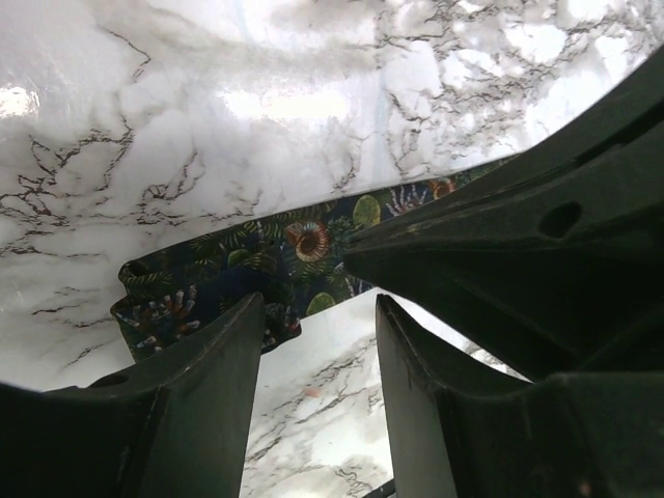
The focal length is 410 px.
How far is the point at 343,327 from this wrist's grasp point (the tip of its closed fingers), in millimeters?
78

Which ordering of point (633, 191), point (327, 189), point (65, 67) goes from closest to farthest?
point (633, 191) → point (65, 67) → point (327, 189)

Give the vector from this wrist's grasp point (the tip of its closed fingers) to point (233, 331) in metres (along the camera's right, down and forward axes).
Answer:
(-0.020, 0.002, -0.042)

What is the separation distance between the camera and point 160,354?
0.092 meters

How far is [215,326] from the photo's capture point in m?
0.111

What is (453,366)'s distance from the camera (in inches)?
3.23

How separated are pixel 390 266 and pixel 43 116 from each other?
12.3 cm

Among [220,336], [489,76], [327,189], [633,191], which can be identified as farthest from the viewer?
[489,76]

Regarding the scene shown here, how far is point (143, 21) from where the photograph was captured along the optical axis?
0.462 feet

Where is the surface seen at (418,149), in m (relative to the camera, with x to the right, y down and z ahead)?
(0.047, -0.059, 0.230)

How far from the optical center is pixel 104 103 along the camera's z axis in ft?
0.456

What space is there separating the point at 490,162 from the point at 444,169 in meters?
0.044

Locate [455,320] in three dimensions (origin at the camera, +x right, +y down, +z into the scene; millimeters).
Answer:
(39, 21, 132)

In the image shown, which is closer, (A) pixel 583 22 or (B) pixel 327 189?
(B) pixel 327 189

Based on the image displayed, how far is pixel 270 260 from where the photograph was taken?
0.173 metres

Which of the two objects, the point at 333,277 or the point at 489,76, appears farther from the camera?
the point at 489,76

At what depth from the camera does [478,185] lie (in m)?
0.113

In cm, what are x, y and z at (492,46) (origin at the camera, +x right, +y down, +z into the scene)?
(9.7, -12.9, 24.9)

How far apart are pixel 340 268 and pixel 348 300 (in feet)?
0.087

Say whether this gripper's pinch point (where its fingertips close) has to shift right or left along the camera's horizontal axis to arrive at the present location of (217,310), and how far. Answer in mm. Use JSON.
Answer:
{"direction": "left", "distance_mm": 39}

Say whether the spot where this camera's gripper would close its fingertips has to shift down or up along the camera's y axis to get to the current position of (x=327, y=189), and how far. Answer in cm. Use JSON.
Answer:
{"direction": "up", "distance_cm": 5.0}

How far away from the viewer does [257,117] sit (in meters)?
0.172

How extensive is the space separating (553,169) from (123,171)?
138 millimetres

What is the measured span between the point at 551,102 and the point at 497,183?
24.6 centimetres

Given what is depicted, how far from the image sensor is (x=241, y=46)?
162 mm

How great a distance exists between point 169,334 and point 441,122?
185mm

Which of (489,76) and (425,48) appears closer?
(425,48)
